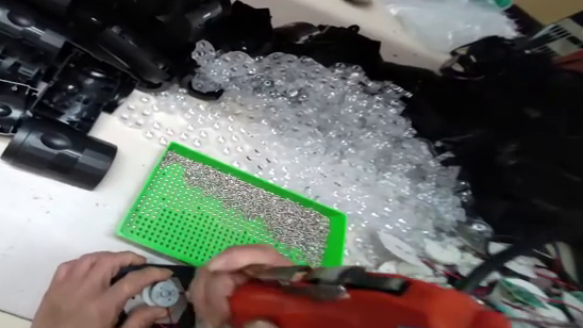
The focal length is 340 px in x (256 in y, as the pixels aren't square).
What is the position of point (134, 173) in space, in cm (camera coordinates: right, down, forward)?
(-17.1, 2.2, 37.3)

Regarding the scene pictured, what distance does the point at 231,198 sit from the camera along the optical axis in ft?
1.40

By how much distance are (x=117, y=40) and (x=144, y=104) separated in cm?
11.7

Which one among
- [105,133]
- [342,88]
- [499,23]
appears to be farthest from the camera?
[499,23]

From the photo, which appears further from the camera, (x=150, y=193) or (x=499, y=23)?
(x=499, y=23)

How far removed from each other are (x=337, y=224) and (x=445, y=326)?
0.34m

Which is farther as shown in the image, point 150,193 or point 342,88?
point 342,88

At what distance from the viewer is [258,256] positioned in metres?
0.23

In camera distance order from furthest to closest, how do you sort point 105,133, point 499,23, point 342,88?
point 499,23
point 342,88
point 105,133

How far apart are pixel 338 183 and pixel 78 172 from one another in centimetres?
35.8

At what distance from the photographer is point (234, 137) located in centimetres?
48.5

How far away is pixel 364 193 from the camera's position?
0.57 meters

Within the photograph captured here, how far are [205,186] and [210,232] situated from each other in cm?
6.8

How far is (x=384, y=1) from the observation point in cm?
90.1

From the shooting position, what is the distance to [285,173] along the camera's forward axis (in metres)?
0.51

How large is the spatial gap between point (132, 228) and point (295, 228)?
0.20 meters

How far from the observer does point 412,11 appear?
0.92m

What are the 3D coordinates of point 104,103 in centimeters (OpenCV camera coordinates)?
(-20.3, -8.8, 34.8)

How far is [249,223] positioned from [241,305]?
19.7cm

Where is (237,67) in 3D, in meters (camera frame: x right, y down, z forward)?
(-0.063, -0.174, 0.469)

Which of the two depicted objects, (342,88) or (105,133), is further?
(342,88)

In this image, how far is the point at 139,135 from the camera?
15.44 inches

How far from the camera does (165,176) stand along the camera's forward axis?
15.22 inches
